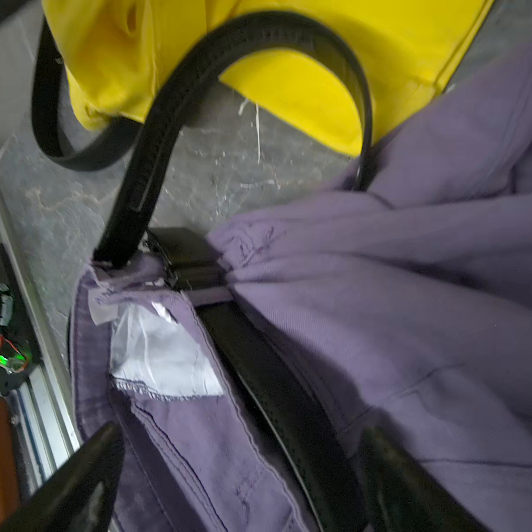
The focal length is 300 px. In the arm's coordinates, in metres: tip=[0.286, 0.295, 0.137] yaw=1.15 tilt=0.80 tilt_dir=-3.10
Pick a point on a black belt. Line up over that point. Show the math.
Black belt: at (288, 422)
Spot straight below the gripper: (295, 405)
Offset right in the image ≈ -0.003 m
Offset up in the image ≈ -0.007 m
Image right, in the arm's axes = (cos(yaw), sin(yaw)) = (cos(1.15), sin(1.15)) = (0.408, 0.913)
Image up, in the arm's axes = (-sin(yaw), cos(yaw)) = (-0.913, 0.408)
Move = offset right · image right + offset up · image up = -0.003 · (0.408, 0.913) + (-0.007) · (-0.913, 0.408) = (0.005, -0.006) m
New position = tip + move = (0.286, 0.295) + (0.005, -0.006) = (0.291, 0.289) m
Length of the move = √(0.005² + (-0.006)²) = 0.008 m
Lined up before moving (within 0.02 m)? 0.008 < 0.02, so yes
